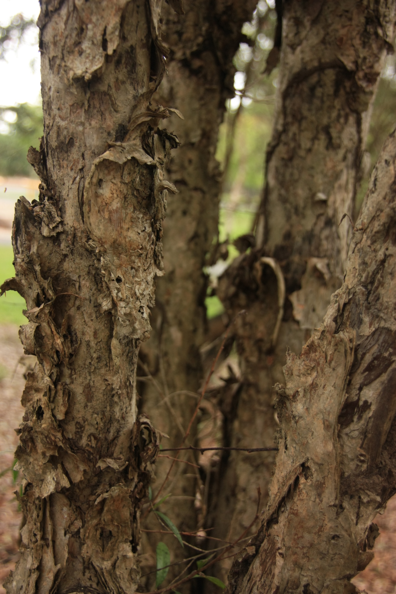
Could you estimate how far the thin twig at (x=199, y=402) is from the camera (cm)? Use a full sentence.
The thin twig at (x=199, y=402) has a depth from the camera of 46.4 centimetres.
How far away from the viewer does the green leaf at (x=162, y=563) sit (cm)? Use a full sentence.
The green leaf at (x=162, y=563) sits 47.7 centimetres from the camera.
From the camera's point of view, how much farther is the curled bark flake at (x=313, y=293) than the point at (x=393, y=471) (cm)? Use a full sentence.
The additional distance from the camera to the curled bark flake at (x=313, y=293), beyond the point at (x=393, y=471), is 21.5 centimetres.
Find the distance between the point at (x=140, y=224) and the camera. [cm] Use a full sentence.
In this image, the depth of the point at (x=140, y=224) is roughly 36.2 centimetres.
